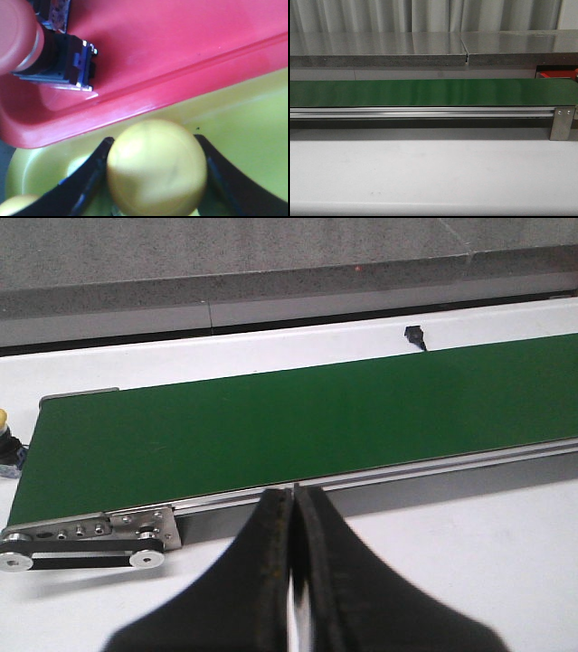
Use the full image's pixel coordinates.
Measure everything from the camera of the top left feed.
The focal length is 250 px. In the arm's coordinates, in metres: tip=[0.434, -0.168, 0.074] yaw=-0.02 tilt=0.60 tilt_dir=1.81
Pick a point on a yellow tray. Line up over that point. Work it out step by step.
Yellow tray: pixel (256, 123)
Spot straight below the gripper: (158, 156)
Gap right in the image ≈ 0.056 m
Gap up in the image ≈ 0.016 m
Image right, in the arm's axes = (cos(yaw), sin(yaw)) = (cos(-0.02), sin(-0.02)) = (1.000, -0.020)
Image up, in the arm's axes = (-sin(yaw), cos(yaw)) = (0.020, 1.000)
Move = gap right * image right + gap up * image up = 0.056 * (1.000, -0.020) + 0.016 * (0.020, 1.000) = (0.056, 0.015) m
Target = tip + move = (0.434, -0.168) + (0.056, 0.015) = (0.490, -0.153) m
Distance to move = sqrt(0.056^2 + 0.015^2) = 0.058 m
Lined up already (within 0.02 m)? 0.058 >= 0.02, so no
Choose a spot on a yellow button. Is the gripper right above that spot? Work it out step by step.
Yellow button: pixel (156, 172)
Spot straight below the gripper: (158, 156)
Gap right in the image ≈ 0.004 m
Gap up in the image ≈ -0.005 m
Image right, in the arm's axes = (cos(yaw), sin(yaw)) = (cos(-0.02), sin(-0.02)) = (1.000, -0.020)
Image up, in the arm's axes = (-sin(yaw), cos(yaw)) = (0.020, 1.000)
Move = gap right * image right + gap up * image up = 0.004 * (1.000, -0.020) + (-0.005) * (0.020, 1.000) = (0.004, -0.005) m
Target = tip + move = (0.434, -0.168) + (0.004, -0.005) = (0.438, -0.173) m
Distance to move = sqrt(0.004^2 + (-0.005)^2) = 0.006 m
Lined up (within 0.02 m)? 0.006 < 0.02, so yes
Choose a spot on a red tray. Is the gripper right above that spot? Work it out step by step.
Red tray: pixel (194, 26)
Spot straight below the gripper: (158, 156)
Gap right in the image ≈ 0.019 m
Gap up in the image ≈ 0.086 m
Image right, in the arm's axes = (cos(yaw), sin(yaw)) = (cos(-0.02), sin(-0.02)) = (1.000, -0.020)
Image up, in the arm's axes = (-sin(yaw), cos(yaw)) = (0.020, 1.000)
Move = gap right * image right + gap up * image up = 0.019 * (1.000, -0.020) + 0.086 * (0.020, 1.000) = (0.021, 0.086) m
Target = tip + move = (0.434, -0.168) + (0.021, 0.086) = (0.455, -0.082) m
Distance to move = sqrt(0.021^2 + 0.086^2) = 0.089 m
Lined up (within 0.02 m)? 0.089 >= 0.02, so no
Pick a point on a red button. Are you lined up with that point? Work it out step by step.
Red button: pixel (11, 34)
Spot straight below the gripper: (158, 156)
Gap right in the image ≈ -0.058 m
Gap up in the image ≈ 0.053 m
Image right, in the arm's axes = (cos(yaw), sin(yaw)) = (cos(-0.02), sin(-0.02)) = (1.000, -0.020)
Image up, in the arm's axes = (-sin(yaw), cos(yaw)) = (0.020, 1.000)
Move = gap right * image right + gap up * image up = -0.058 * (1.000, -0.020) + 0.053 * (0.020, 1.000) = (-0.057, 0.054) m
Target = tip + move = (0.434, -0.168) + (-0.057, 0.054) = (0.377, -0.114) m
Distance to move = sqrt((-0.057)^2 + 0.054^2) = 0.079 m
Lined up (within 0.02 m)? 0.079 >= 0.02, so no
